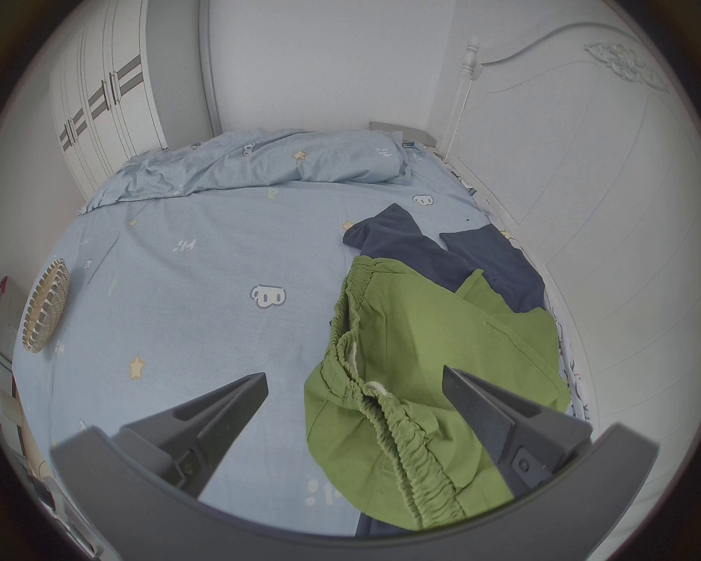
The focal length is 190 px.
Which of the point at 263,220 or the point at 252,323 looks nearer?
the point at 252,323

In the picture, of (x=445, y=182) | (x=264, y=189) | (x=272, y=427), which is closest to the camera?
(x=272, y=427)

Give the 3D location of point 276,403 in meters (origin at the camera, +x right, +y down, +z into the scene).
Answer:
(-0.081, 0.135, 0.180)

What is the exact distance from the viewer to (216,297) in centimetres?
24.5

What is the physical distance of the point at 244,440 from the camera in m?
0.150

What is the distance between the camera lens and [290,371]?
0.664 ft

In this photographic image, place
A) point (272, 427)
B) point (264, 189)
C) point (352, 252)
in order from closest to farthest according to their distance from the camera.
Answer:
point (272, 427)
point (352, 252)
point (264, 189)

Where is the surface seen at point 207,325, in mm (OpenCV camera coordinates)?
(-196, 60, 220)

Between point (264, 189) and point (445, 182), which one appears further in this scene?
point (445, 182)

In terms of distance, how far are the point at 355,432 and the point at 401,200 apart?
45.2 centimetres

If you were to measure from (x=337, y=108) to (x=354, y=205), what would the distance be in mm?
1158

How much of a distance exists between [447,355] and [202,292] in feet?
1.110

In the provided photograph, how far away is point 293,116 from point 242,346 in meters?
1.496

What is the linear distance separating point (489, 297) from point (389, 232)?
0.685 ft

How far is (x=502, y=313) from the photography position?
260 millimetres

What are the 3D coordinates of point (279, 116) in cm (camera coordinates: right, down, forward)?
(-49.4, -116.0, 102.5)

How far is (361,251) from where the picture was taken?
11.49 inches

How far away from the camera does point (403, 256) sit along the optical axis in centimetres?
28.8

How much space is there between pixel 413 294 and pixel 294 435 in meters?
0.205

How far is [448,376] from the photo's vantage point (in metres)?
0.083

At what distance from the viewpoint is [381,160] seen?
17.31 inches

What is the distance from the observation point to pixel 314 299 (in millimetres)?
260

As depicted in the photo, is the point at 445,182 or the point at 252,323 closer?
the point at 252,323
